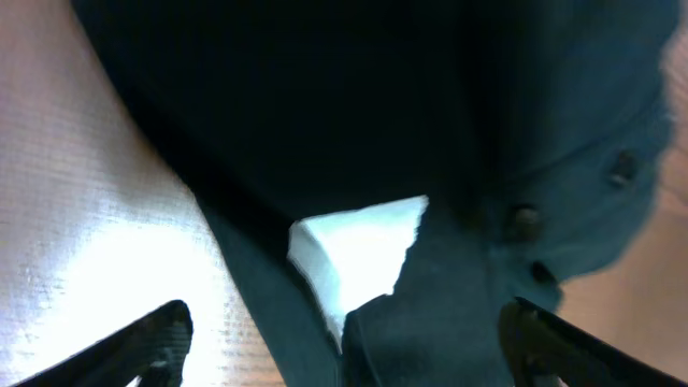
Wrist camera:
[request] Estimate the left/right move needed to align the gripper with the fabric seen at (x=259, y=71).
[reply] 3.2 cm to the left
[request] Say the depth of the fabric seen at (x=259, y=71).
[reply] 13.0 cm
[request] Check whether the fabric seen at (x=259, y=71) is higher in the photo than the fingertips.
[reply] yes
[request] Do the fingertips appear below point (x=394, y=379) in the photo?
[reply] no
